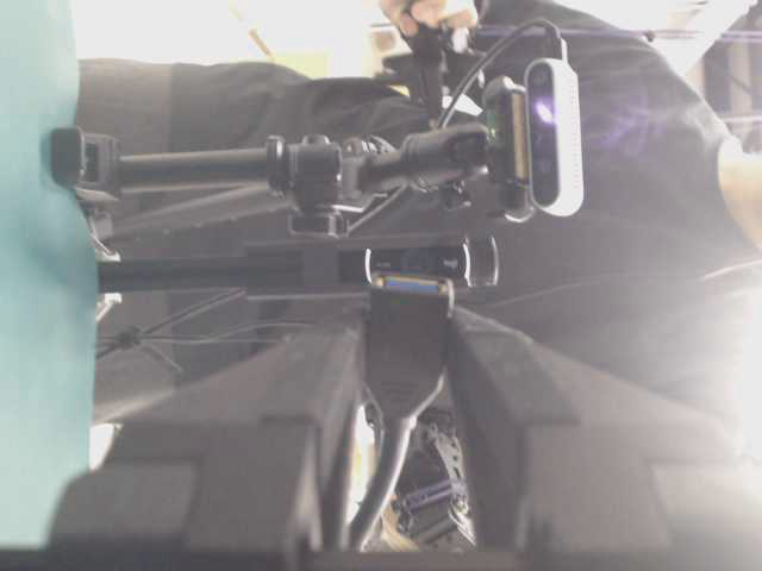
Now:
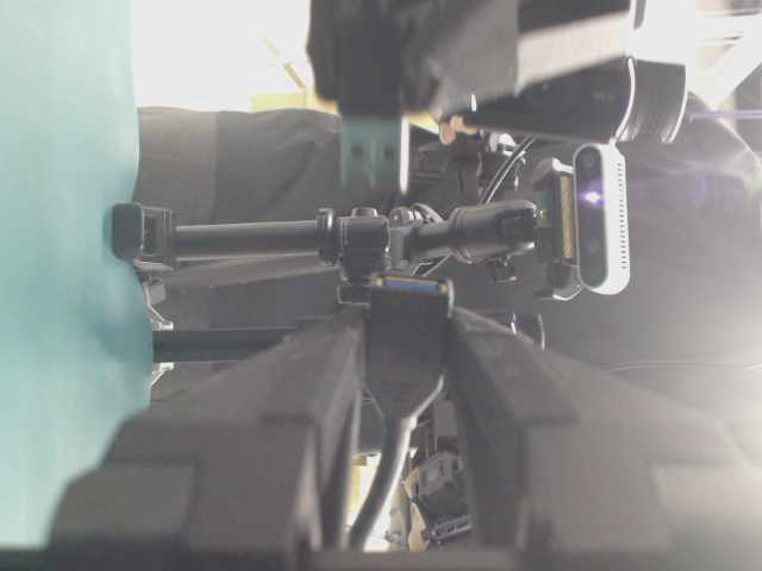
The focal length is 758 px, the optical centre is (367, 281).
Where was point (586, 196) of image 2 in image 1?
[538, 114]
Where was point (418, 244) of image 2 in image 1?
[372, 175]
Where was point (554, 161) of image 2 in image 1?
[506, 79]
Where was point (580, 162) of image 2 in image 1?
[532, 79]
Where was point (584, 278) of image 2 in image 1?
[536, 199]
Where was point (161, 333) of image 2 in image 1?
[105, 264]
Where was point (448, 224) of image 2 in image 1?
[401, 153]
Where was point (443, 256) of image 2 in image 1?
[398, 186]
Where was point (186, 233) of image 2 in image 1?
[130, 163]
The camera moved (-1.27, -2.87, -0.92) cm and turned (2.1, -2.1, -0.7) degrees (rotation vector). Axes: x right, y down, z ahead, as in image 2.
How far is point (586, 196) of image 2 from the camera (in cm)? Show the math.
In image 1: (538, 114)
Lens distortion: small
Without the rotation = (538, 114) rotated by (-2.1, 2.1, 0.7) degrees = (568, 144)
Disparity in y = 144 - 196 = -52 px
Pixels from centre = 144 - 281 = -137 px
Depth = (focal length * move down - pixels from centre * move ahead) / disparity = (758 * (-2.87) - (-137) * (-0.92)) / (-52) = (-2175.46 - 126.04) / (-52) = -2301.5 / (-52) = 44.3 cm
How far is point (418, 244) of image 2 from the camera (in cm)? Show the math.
In image 1: (372, 175)
Lens distortion: small
Without the rotation = (372, 175) rotated by (-2.1, 2.1, 0.7) degrees = (401, 203)
Disparity in y = 203 - 244 = -41 px
Pixels from centre = 203 - 281 = -78 px
Depth = (focal length * move down - pixels from centre * move ahead) / disparity = (758 * (-2.87) - (-78) * (-0.92)) / (-41) = (-2175.46 - 71.76) / (-41) = -2247.22 / (-41) = 54.8 cm
